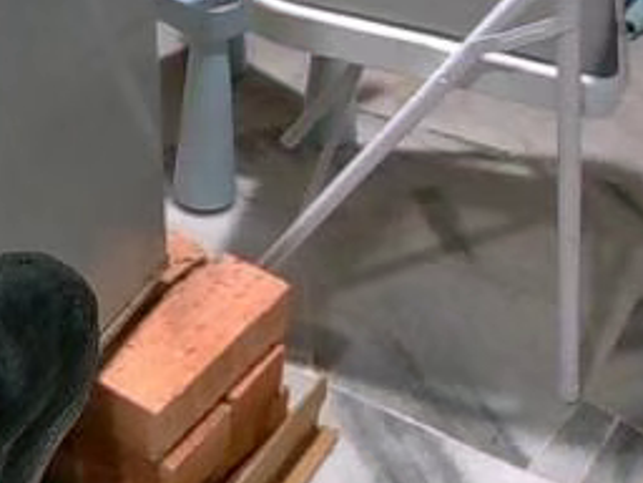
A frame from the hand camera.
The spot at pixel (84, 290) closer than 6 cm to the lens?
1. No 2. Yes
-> 1
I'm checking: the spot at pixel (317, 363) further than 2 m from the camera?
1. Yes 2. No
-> 2
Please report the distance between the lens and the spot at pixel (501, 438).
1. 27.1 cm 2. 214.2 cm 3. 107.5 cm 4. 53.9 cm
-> 3
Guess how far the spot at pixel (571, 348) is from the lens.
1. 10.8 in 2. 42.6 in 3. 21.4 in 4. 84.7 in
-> 2
